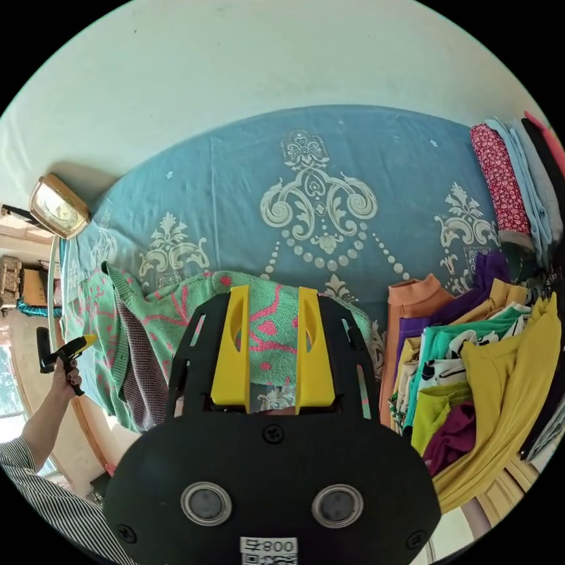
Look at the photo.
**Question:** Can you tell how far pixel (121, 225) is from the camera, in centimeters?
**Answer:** about 45.6 centimeters

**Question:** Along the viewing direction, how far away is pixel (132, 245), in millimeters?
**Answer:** about 437 millimeters

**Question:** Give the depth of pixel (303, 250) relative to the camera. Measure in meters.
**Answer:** about 0.349 meters

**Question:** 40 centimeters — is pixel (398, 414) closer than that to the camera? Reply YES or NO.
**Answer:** YES

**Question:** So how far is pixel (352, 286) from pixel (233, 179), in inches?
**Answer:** about 14.1 inches

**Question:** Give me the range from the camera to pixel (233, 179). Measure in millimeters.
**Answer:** about 388 millimeters

